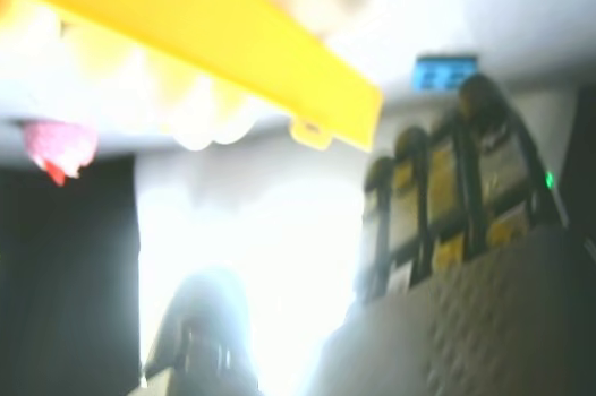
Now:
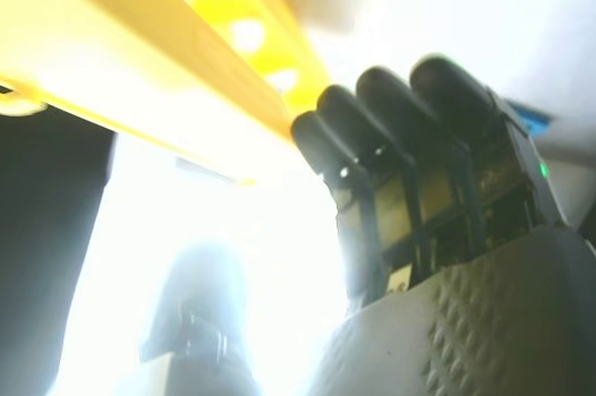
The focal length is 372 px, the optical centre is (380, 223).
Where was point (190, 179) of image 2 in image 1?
[206, 228]
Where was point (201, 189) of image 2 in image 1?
[216, 234]
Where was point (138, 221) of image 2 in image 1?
[175, 279]
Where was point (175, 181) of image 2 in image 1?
[194, 235]
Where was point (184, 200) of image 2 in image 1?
[206, 249]
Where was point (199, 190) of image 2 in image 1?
[216, 236]
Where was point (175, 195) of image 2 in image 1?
[197, 247]
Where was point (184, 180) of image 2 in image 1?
[201, 231]
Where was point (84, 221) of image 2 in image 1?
[133, 294]
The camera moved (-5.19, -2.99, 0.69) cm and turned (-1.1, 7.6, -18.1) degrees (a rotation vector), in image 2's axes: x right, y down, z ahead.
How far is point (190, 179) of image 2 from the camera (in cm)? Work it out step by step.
Same point in image 1: (206, 228)
Lens distortion: small
Corrected for the turn = (206, 228) rotated by (1.1, -7.6, 18.1) degrees = (151, 154)
Parallax in x = 151 - 190 = -39 px
Pixels from centre = 151 - 380 = -229 px
Depth = (focal length * move right - pixels from centre * move ahead) / parallax = (372 * (-5.19) - (-229) * 0.69) / (-39) = (-1930.68 - (-158.01)) / (-39) = -1772.67 / (-39) = 45.5 cm
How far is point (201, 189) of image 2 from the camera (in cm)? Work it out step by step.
Same point in image 1: (216, 234)
Lens distortion: small
Corrected for the turn = (216, 234) rotated by (1.1, -7.6, 18.1) degrees = (160, 164)
Parallax in x = 160 - 201 = -41 px
Pixels from centre = 160 - 380 = -220 px
Depth = (focal length * move right - pixels from centre * move ahead) / parallax = (372 * (-5.19) - (-220) * 0.69) / (-41) = (-1930.68 - (-151.8)) / (-41) = -1778.88 / (-41) = 43.4 cm
